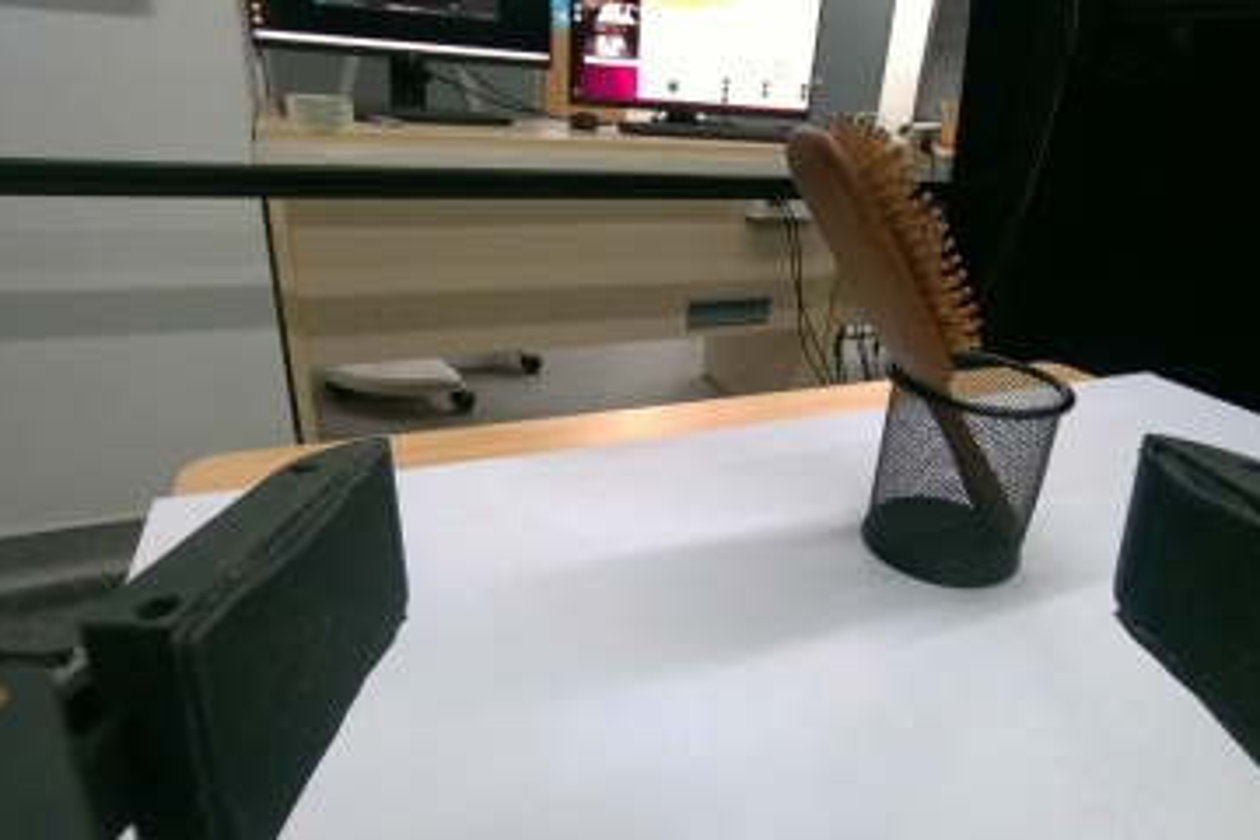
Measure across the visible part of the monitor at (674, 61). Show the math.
Real size ≈ 59.3 cm
Endpoints: (572, 61), (813, 61)
Size in the image = 813 - 572 = 241 px
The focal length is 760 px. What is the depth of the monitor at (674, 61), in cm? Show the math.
Distance from the camera = focal length × real size / size in the image = 760 × 59.3 / 241 = 187.0 cm
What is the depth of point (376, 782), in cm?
25.4
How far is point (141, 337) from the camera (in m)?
1.240
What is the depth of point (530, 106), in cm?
190.4
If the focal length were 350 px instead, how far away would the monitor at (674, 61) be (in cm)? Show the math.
Distance from the camera = focal length × real size / size in the image = 350 × 59.3 / 241 = 86.1 cm
